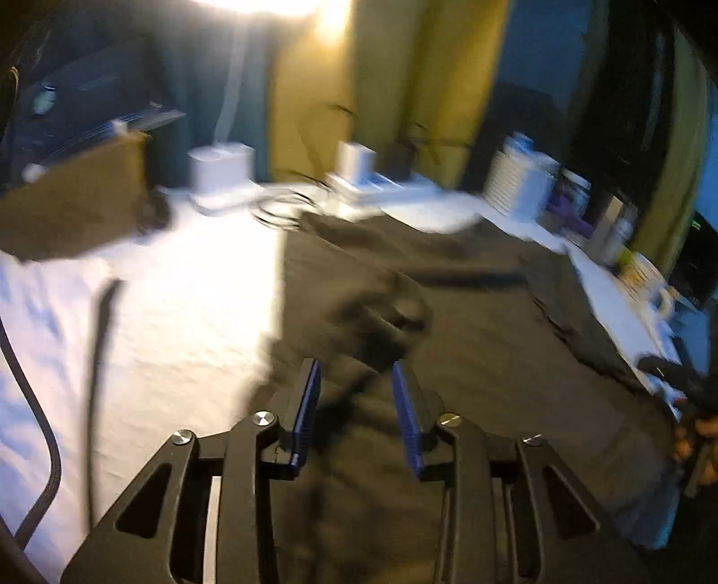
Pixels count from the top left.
> Is the spot at (148,307) nearer to the camera than the spot at (156,360), or the other way round?
The nearer one is the spot at (156,360).
> Is the spot at (494,101) nearer to the camera than the spot at (154,339), or the other way round?
The nearer one is the spot at (154,339).
> Is the spot at (365,205) nearer to the camera than the spot at (267,68), or the other way round?
The nearer one is the spot at (267,68).
> What is the distance between the spot at (494,101) and the spot at (148,307), measured point to point?
62.4 centimeters or so.
> What's the 3D distance the spot at (558,477) to the spot at (267,68)?
Roughly 46.2 centimeters.
> Estimate how far from the lens the spot at (558,477) is.
Around 4.4 centimeters.
> Straight-line distance, the spot at (365,205) to the spot at (154,339)?
Roughly 34.2 centimeters.
